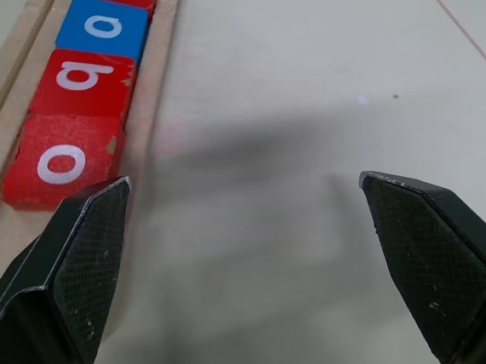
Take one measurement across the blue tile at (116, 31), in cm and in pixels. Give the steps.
Real size ≈ 3.3 cm
Edges: (64, 20), (145, 37)
Size in pixels = sqrt((145 - 64)^2 + (37 - 20)^2) = 83 px
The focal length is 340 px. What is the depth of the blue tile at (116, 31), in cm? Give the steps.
Depth = focal length * real size / size in pixels = 340 * 3.3 / 83 = 13.5 cm
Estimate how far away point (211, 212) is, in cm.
11.6
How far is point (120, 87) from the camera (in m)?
0.124
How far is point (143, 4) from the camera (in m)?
0.151
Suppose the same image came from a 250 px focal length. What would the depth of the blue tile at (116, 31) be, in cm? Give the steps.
Depth = focal length * real size / size in pixels = 250 * 3.3 / 83 = 9.9 cm
